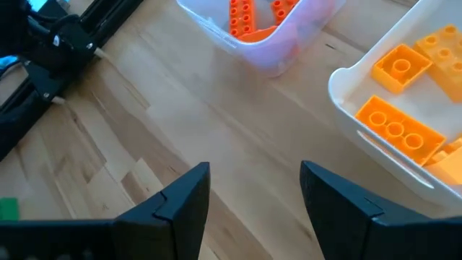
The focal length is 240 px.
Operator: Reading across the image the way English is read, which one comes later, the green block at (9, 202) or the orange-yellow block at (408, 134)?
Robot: the orange-yellow block
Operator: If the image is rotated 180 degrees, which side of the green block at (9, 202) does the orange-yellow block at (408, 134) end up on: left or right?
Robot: left
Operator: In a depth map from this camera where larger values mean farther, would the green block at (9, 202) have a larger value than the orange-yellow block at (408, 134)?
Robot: yes
